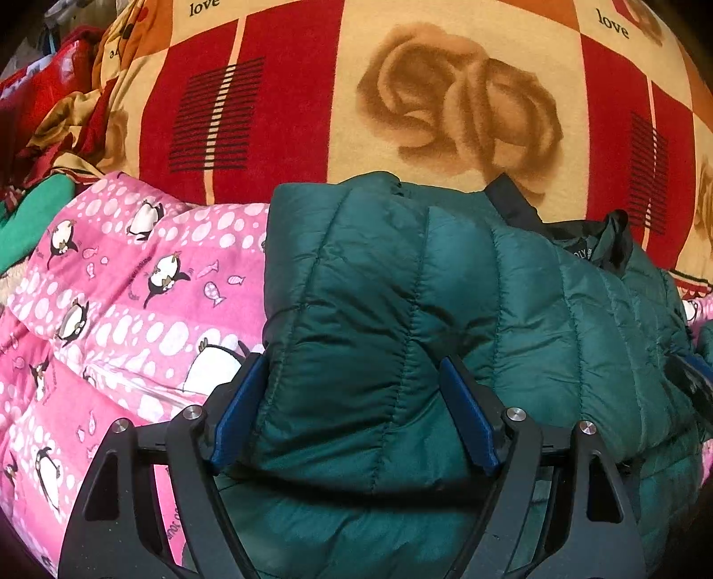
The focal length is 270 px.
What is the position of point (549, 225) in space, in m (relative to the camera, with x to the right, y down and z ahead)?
(0.184, -0.063, 0.206)

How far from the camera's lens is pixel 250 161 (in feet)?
0.786

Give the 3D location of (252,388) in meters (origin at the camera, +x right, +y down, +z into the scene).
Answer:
(-0.036, 0.035, 0.090)

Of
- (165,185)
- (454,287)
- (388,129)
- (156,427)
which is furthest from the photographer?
(165,185)

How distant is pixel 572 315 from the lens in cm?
11.7

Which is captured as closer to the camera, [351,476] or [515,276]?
[351,476]

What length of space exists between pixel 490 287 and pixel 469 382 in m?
0.056

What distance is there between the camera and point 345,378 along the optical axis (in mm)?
96

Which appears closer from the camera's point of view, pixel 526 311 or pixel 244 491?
pixel 244 491

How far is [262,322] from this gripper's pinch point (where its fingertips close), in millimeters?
65

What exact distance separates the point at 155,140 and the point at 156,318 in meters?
0.256

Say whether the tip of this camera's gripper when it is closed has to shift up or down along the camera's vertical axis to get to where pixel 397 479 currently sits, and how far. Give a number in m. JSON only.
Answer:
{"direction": "down", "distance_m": 0.033}

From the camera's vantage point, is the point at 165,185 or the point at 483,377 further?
the point at 165,185

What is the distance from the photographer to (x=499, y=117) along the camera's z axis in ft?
0.604

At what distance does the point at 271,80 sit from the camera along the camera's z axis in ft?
0.694

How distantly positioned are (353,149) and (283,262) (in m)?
0.149

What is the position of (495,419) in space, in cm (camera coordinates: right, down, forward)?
(4.3, 3.9, 6.9)

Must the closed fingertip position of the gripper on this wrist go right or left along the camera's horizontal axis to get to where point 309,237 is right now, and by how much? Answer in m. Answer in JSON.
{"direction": "left", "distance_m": 0.022}

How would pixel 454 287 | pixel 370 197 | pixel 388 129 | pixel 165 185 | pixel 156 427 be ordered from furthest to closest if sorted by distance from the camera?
pixel 165 185 > pixel 388 129 > pixel 370 197 > pixel 454 287 > pixel 156 427

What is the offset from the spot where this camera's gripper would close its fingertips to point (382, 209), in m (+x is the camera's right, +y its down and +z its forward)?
(0.016, -0.080, 0.016)

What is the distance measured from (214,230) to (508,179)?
0.849 ft

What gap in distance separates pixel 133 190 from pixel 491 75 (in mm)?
402

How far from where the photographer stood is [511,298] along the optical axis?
0.121 meters

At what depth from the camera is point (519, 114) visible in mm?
178

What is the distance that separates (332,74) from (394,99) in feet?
0.217

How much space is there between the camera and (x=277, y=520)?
77mm

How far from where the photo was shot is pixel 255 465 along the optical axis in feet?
0.273
